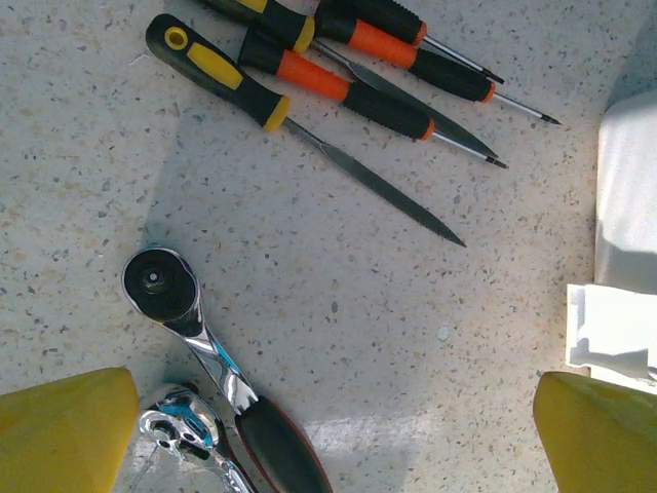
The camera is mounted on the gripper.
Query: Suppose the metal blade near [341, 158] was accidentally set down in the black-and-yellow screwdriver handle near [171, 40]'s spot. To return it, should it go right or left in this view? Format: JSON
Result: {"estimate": "right"}
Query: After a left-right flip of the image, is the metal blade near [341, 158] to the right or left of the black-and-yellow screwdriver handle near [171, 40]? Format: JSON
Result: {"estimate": "left"}
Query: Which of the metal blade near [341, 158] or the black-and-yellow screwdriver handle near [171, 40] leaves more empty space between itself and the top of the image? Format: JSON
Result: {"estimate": "the metal blade"}
